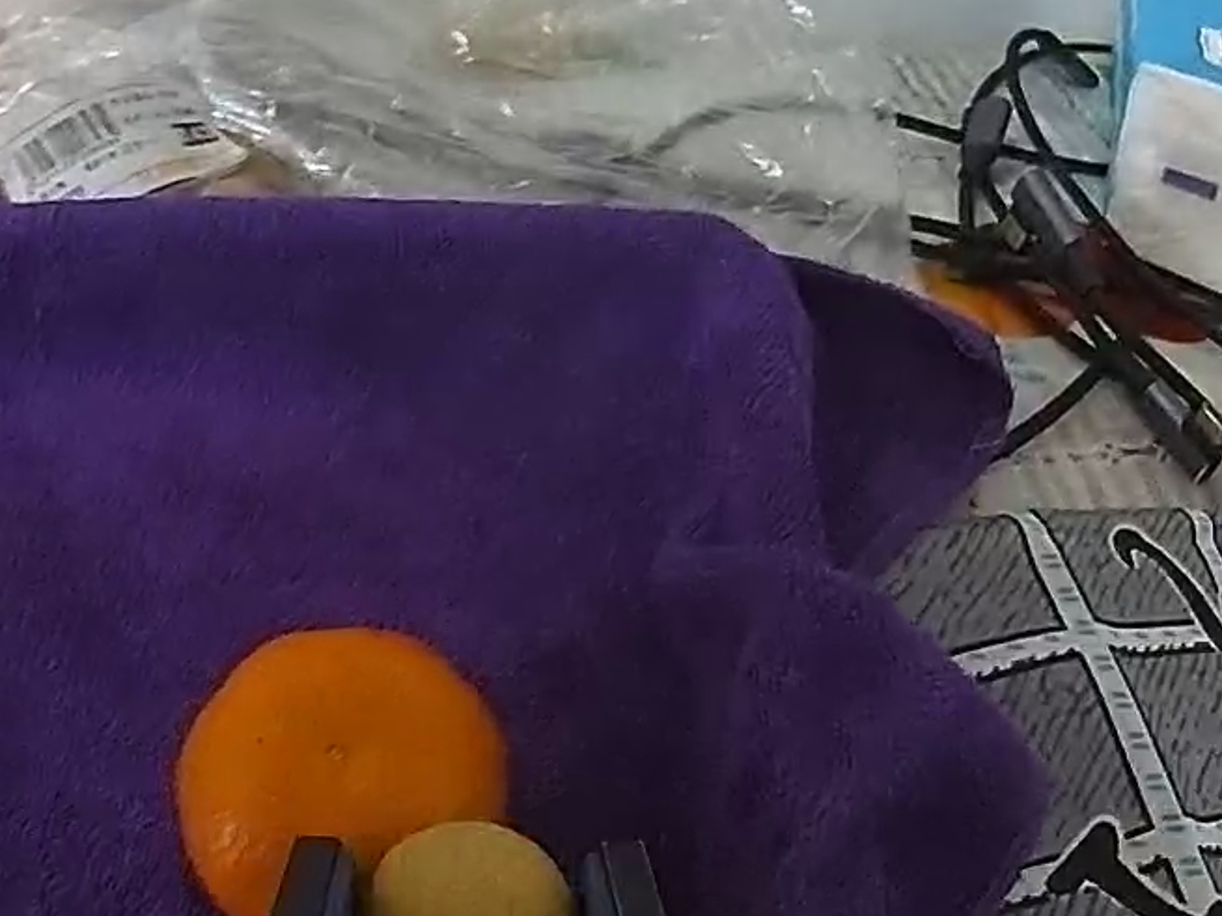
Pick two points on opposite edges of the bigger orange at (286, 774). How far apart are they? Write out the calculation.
True span ≈ 4.0 cm
Endpoints: (179, 825), (471, 687)
Span in pixels = √((471 - 179)² + (825 - 687)²) = 323 px
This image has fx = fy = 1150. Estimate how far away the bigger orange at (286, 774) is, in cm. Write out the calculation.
Distance = focal length × true span / span in pixels = 1150 × 4.0 / 323 = 14.2 cm
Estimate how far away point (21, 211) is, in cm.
20.7
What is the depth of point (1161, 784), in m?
0.157
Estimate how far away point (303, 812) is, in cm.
13.0
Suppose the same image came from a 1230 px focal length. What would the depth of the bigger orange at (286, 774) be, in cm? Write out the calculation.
Distance = focal length × true span / span in pixels = 1230 × 4.0 / 323 = 15.2 cm
